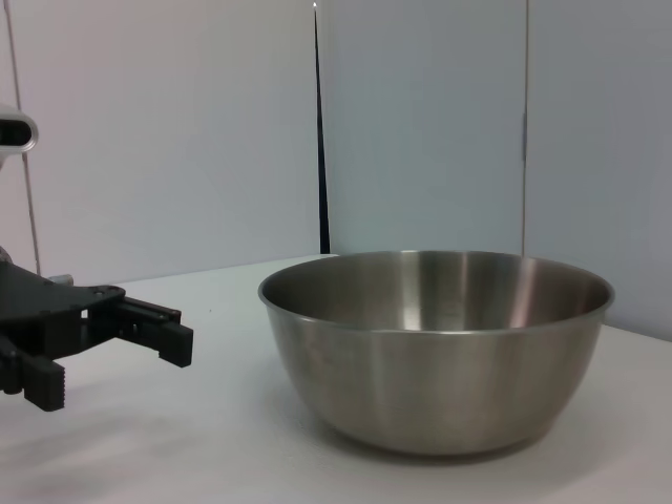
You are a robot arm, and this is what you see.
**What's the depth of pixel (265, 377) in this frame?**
around 50.2 centimeters

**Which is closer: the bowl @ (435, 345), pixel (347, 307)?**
the bowl @ (435, 345)

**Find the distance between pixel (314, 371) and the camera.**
around 35.6 centimeters

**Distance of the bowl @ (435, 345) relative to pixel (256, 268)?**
around 62.9 centimeters

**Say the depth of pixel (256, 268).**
around 92.0 centimeters

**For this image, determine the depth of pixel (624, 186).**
around 56.6 centimeters

